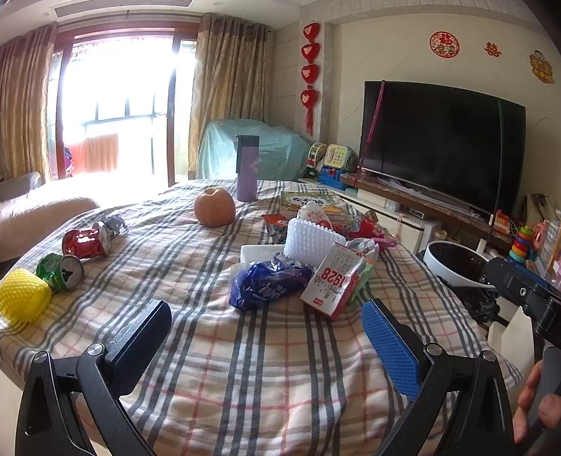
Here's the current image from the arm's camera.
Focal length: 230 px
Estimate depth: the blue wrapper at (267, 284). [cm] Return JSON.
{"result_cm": 25.5}
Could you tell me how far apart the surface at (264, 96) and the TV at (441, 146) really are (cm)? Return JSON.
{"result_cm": 223.9}
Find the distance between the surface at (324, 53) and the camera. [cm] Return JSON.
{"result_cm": 174.4}
